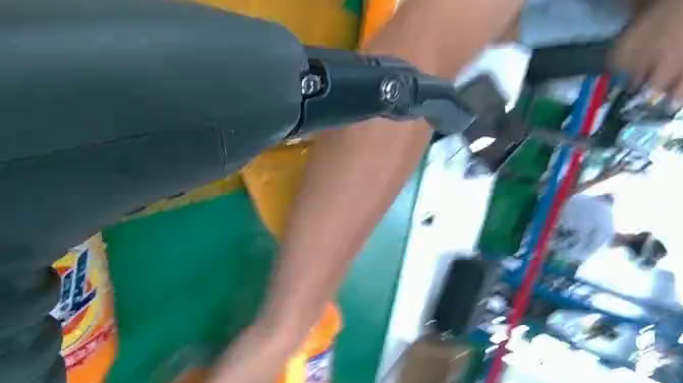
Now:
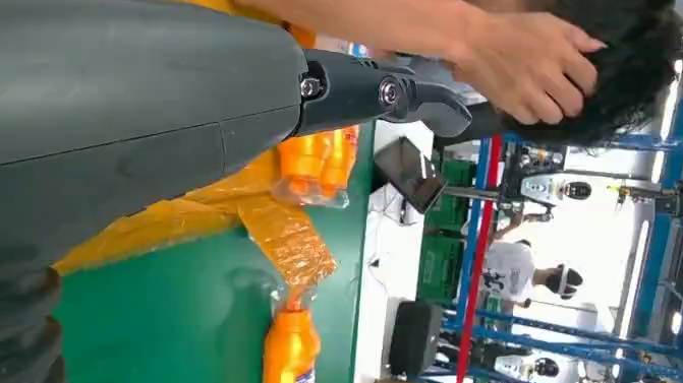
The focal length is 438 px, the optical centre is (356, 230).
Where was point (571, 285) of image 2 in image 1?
[653, 258]
